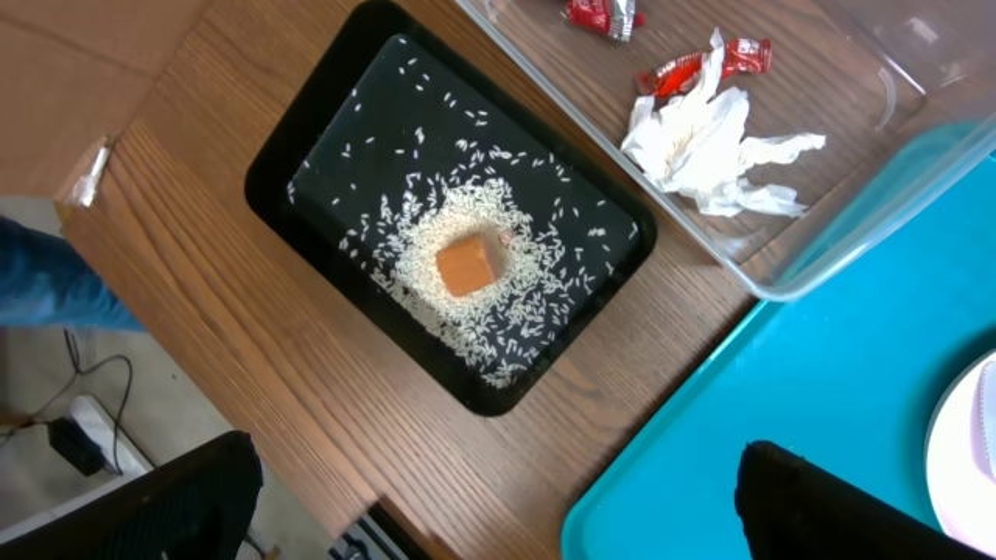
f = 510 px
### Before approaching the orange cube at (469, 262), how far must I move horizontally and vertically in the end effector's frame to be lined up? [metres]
The gripper should go 0.022 m left and 0.076 m down.

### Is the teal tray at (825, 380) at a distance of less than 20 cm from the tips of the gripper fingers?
no

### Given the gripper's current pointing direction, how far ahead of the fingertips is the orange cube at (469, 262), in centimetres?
That'd be 26.2 cm.

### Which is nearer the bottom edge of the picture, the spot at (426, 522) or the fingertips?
The spot at (426, 522) is closer to the bottom edge than the fingertips.

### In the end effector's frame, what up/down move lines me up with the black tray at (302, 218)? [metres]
In gripper coordinates, the vertical correction needed to align with the black tray at (302, 218) is 0.066 m down.

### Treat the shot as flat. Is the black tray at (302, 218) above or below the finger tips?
In the shot, the black tray at (302, 218) is above the finger tips.

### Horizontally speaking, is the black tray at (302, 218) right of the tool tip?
no

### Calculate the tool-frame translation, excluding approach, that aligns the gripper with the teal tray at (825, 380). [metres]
To line the gripper up with the teal tray at (825, 380) in its own frame, it should move 0.222 m right and 0.138 m down.

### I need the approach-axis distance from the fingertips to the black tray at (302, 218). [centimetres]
It's 32.9 cm.

